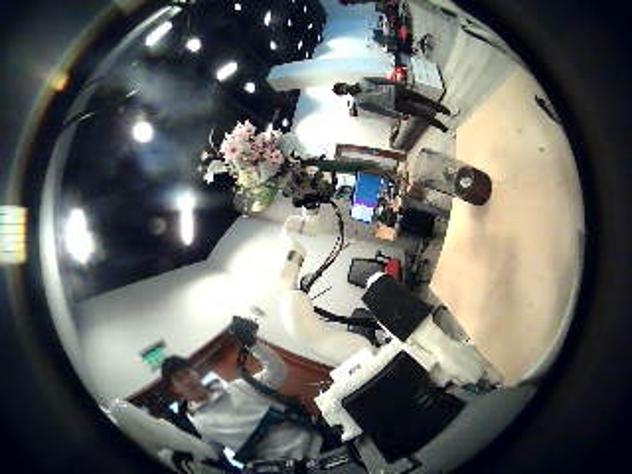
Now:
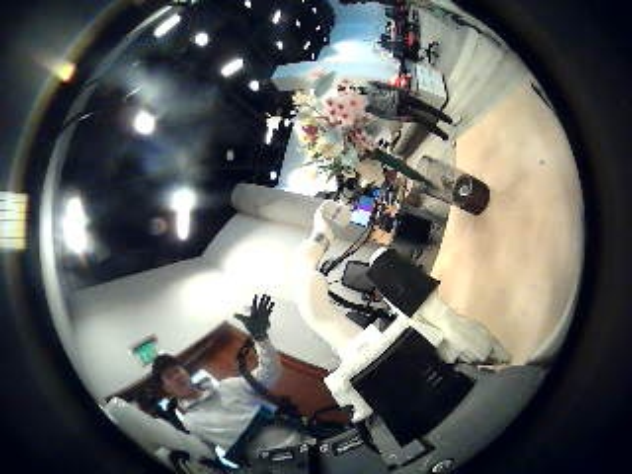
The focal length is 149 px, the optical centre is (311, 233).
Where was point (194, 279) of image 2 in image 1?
[201, 282]
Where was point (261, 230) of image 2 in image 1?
[266, 231]
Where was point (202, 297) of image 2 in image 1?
[209, 299]
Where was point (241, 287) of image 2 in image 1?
[249, 288]
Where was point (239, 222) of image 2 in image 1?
[244, 223]
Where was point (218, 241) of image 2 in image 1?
[223, 244]
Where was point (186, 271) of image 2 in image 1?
[192, 275]
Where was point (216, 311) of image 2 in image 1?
[224, 313]
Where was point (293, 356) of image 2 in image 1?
[302, 356]
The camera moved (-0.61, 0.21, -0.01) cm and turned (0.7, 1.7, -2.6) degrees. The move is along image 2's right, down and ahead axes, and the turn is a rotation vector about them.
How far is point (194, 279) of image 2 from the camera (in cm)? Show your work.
Match in image 1: (201, 282)
Lens distortion: too large to triangulate
Estimated depth ~ 168.7 cm
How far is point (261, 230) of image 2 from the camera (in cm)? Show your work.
Match in image 1: (266, 231)
Lens distortion: small
With the camera's turn undone = (266, 231) rotated by (-0.7, -1.7, 2.6) degrees = (261, 231)
Parallax in y = 231 - 230 = 1 px, too small to triangulate
Estimated depth ~ 267.1 cm
